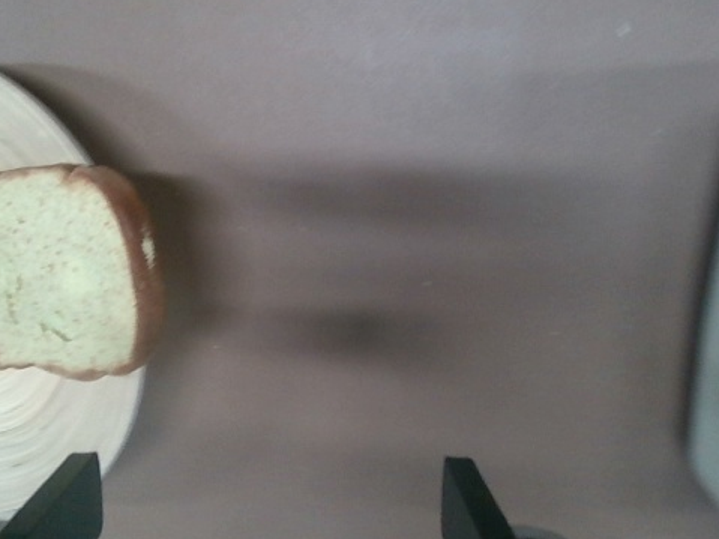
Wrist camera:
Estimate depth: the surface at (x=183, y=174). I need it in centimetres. 34.3 centimetres.
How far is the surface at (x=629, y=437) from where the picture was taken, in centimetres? 36.1 centimetres.
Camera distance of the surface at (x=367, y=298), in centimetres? 35.3 centimetres.
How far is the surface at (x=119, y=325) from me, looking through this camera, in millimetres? 291 millimetres.
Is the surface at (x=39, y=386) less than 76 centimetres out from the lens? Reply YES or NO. YES.
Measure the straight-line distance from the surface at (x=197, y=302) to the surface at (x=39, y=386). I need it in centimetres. 12.5 centimetres.
